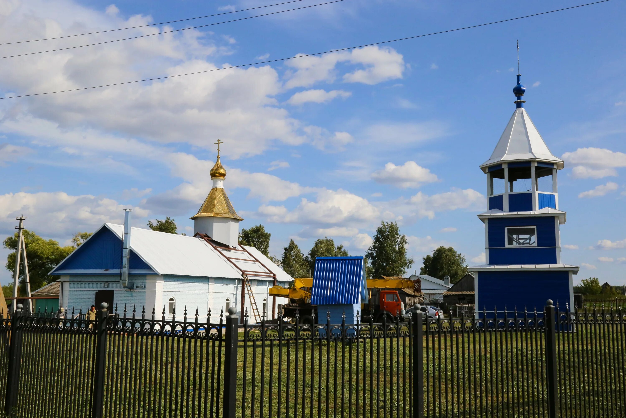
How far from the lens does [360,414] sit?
8.98 m

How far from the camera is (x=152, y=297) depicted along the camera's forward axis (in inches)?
963

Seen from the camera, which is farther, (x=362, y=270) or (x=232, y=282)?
(x=232, y=282)

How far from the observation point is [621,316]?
334 inches

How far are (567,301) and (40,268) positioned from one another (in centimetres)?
5254

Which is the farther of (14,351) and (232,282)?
(232,282)

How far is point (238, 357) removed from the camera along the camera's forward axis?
1423cm

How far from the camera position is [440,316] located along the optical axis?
7.28m

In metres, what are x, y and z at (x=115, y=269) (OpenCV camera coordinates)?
(-9.64, 2.93, 25.31)

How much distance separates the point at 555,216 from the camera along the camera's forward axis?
68.0ft

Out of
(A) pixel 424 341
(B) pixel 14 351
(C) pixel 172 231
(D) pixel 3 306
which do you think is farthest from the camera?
(C) pixel 172 231

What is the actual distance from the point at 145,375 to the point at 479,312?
17.0 meters

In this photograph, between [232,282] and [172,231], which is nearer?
[232,282]

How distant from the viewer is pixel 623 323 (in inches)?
328

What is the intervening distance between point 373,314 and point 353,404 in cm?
2106

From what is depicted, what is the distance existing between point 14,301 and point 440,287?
185 ft

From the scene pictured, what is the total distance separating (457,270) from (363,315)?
4915 cm

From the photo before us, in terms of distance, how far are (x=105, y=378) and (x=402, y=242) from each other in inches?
2124

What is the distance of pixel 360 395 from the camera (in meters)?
10.1

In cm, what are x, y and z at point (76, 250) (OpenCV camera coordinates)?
(-1193, 208, 2619)

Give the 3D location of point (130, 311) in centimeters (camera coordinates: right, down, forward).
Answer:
(-889, 496, 2527)

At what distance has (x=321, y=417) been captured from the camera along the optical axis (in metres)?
8.80

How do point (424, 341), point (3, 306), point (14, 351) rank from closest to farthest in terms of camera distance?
point (14, 351) < point (3, 306) < point (424, 341)
